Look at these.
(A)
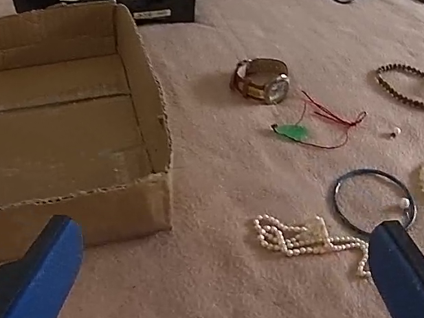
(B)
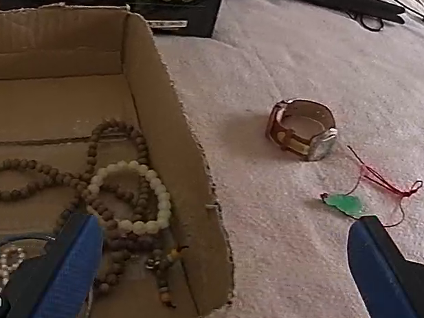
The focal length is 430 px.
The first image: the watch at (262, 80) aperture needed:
5.8 cm
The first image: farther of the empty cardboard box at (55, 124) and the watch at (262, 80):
the watch
